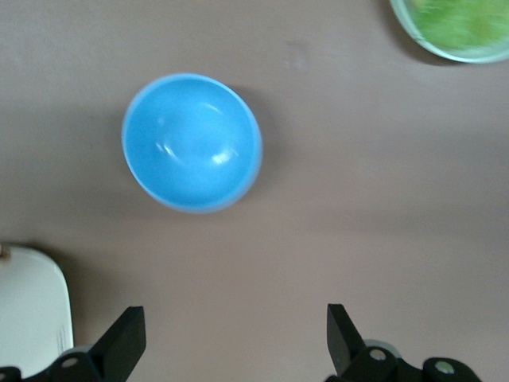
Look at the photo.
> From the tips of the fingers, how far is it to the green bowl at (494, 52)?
35.1 cm.
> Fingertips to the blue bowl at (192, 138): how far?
23.2 cm.
